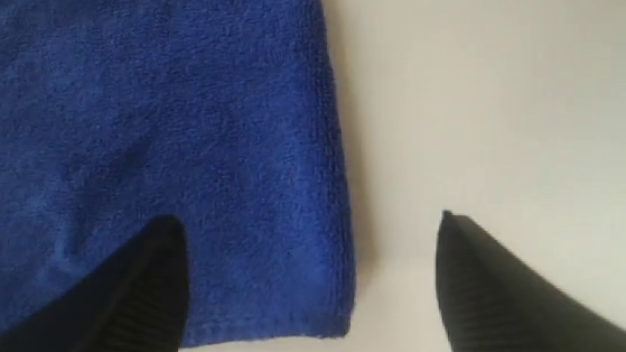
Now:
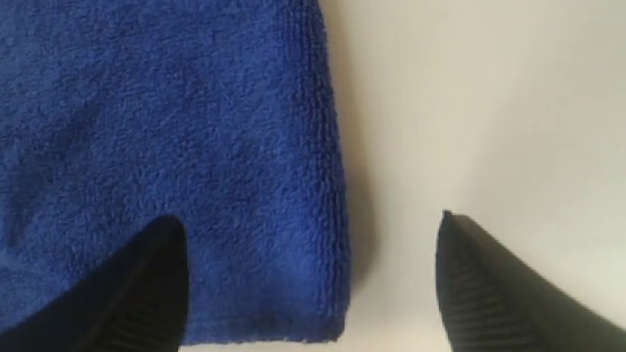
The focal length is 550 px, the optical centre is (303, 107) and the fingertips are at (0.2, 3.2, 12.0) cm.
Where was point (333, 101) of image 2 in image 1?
[340, 139]
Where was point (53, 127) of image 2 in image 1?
[112, 155]
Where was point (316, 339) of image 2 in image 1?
[328, 334]
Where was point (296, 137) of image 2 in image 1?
[311, 167]
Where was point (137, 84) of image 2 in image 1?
[182, 122]
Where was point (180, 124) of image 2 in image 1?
[217, 156]
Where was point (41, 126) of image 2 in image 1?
[103, 154]
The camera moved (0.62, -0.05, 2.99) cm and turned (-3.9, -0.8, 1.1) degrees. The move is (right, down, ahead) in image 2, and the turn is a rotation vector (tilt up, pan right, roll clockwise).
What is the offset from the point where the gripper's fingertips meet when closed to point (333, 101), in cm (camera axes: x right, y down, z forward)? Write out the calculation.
In image 1: (340, 139)
Lens distortion: small
Corrected for the turn = (340, 139) rotated by (3.9, 0.8, -1.1) degrees = (348, 101)
Disparity in x = 348 - 333 = 15 px
Pixels from centre = 348 - 303 = 45 px
Depth = (focal length × move right - pixels from centre × move ahead) / disparity = (550 × 0.62 - 45 × 2.99) / 15 = (341 - 134.55) / 15 = 206.45 / 15 = 13.8 cm
Right of the camera = (x - centre x) × depth / focal length = (333 - 303) × 13.8 / 550 = 0.8 cm
Down from the camera = (y - centre y) × depth / focal length = (101 - 107) × 13.8 / 550 = -0.2 cm
Offset = (right, down, depth) - fingertips = (0.8, -0.2, 13.8) - (0.2, 3.2, 12.0) = (0.6, -3.4, 1.8) cm
Between the fingers? no
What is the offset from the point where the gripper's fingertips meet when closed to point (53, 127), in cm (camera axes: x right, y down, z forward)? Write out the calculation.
In image 1: (112, 155)
Lens distortion: small
Corrected for the turn = (112, 155) rotated by (3.9, 0.8, -1.1) degrees = (122, 121)
Disparity in x = 122 - 53 = 69 px
Pixels from centre = 122 - 303 = -181 px
Depth = (focal length × move right - pixels from centre × move ahead) / disparity = (550 × 0.62 - (-181) × 2.99) / 69 = (341 - (-541.19)) / 69 = 882.19 / 69 = 12.8 cm
Right of the camera = (x - centre x) × depth / focal length = (53 - 303) × 12.8 / 550 = -5.8 cm
Down from the camera = (y - centre y) × depth / focal length = (127 - 107) × 12.8 / 550 = 0.5 cm
Offset = (right, down, depth) - fingertips = (-5.8, 0.5, 12.8) - (0.2, 3.2, 12.0) = (-6.0, -2.7, 0.8) cm
Between the fingers? no
